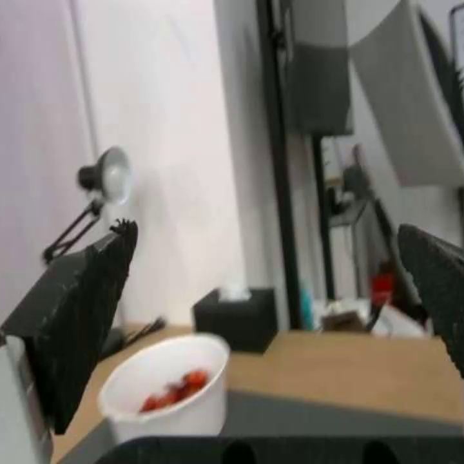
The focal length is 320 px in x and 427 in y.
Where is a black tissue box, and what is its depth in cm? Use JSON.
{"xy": [245, 323], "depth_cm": 78.5}
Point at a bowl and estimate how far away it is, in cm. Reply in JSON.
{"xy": [157, 366], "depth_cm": 66.8}
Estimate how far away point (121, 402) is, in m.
0.588
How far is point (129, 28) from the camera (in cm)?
97.5
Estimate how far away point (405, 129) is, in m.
1.670
